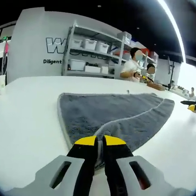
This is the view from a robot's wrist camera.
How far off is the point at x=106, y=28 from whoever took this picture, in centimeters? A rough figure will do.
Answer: approx. 235 cm
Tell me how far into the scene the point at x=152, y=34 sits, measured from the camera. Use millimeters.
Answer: approx. 2212 mm
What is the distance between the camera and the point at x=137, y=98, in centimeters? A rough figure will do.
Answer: approx. 40 cm
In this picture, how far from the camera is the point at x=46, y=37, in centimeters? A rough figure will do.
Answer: approx. 160 cm
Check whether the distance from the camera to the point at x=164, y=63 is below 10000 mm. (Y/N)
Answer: Y
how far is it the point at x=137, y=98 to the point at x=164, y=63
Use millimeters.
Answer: approx. 6609 mm
